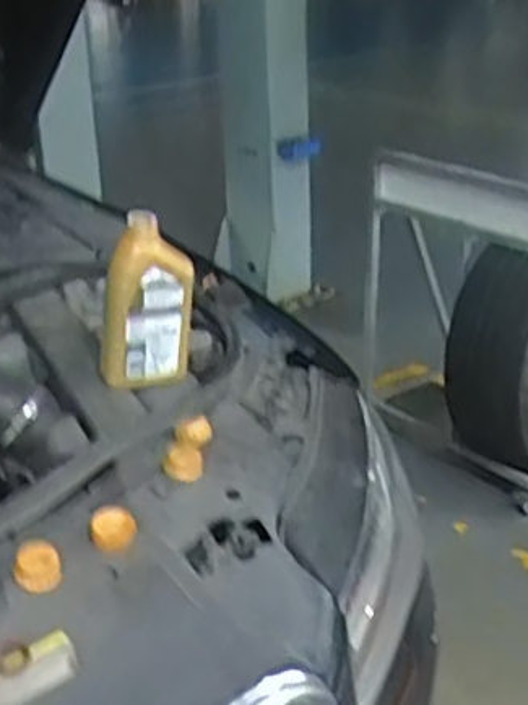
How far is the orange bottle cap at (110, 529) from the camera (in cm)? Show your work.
Opposite edges: (89, 528), (138, 528)
Actual size: about 4.8 cm
Size in pixels = 138 - 89 = 49 px
Focal length: about 1000 px
Distance from the camera = focal length * actual size / size in pixels = 1000 * 4.8 / 49 = 98.0 cm
